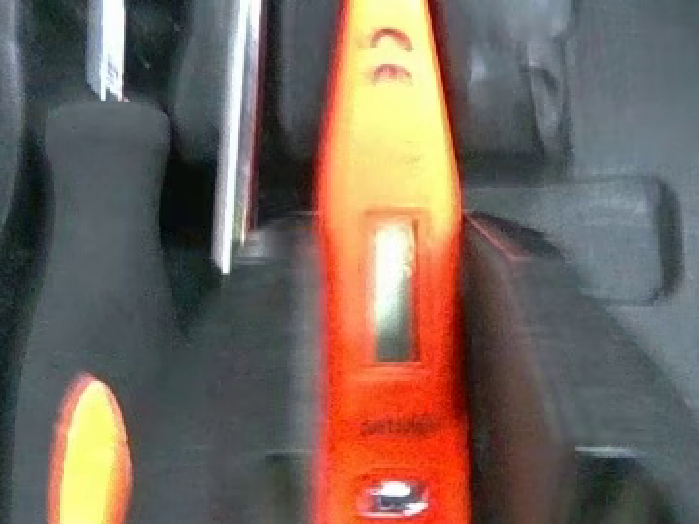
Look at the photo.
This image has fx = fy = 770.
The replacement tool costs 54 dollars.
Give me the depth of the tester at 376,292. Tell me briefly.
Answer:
Depth: 8.7 cm.
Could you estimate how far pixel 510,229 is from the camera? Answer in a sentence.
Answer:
Its depth is about 9.6 cm.
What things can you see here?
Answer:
Orange tester, black-and-orange handle, metal shafts, dark gripper fingers
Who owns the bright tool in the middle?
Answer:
Can't tell from the photo.
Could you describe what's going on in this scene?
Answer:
A slim orange tool with a small rectangular window sits upright between two dark gripper fingers. Around it are dark surfaces and other tools, including a black handle with an orange inset and a shiny metal shaft. The image is rather blurry.
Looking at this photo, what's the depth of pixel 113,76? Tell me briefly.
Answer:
Roughly 10.4 cm from the viewpoint.
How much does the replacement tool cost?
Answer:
The replacement tool costs 54 dollars.
